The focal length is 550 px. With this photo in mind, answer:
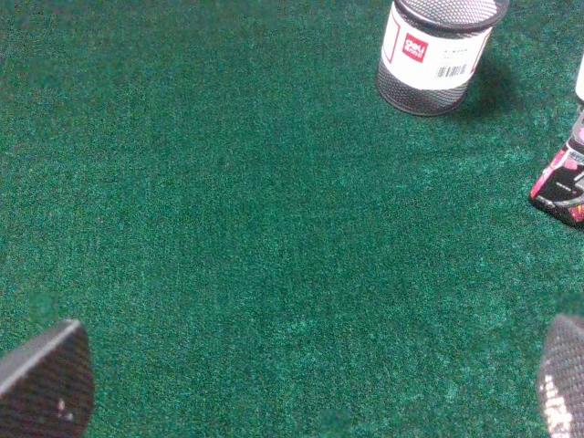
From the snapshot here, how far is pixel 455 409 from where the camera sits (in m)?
0.35

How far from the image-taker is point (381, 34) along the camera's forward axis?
0.54 meters

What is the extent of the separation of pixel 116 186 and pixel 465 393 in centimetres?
29.3

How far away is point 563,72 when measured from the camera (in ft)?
1.70

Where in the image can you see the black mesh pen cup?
[437,50]

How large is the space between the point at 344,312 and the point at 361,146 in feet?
0.49

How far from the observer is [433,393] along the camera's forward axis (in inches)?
14.13

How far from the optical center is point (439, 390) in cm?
36.0

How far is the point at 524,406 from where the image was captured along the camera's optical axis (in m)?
0.36

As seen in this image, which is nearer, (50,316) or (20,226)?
(50,316)

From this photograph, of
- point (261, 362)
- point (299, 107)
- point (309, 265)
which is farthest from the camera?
point (299, 107)

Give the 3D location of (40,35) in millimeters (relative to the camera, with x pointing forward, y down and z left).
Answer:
(520, -168, 232)

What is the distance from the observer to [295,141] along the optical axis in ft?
1.52

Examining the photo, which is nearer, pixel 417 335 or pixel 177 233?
pixel 417 335

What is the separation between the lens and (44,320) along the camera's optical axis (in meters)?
0.38

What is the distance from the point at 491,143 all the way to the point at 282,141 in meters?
0.18

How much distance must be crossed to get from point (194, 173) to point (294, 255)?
107 millimetres

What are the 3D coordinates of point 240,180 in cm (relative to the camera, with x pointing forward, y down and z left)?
(44.1, -2.9, 4.0)
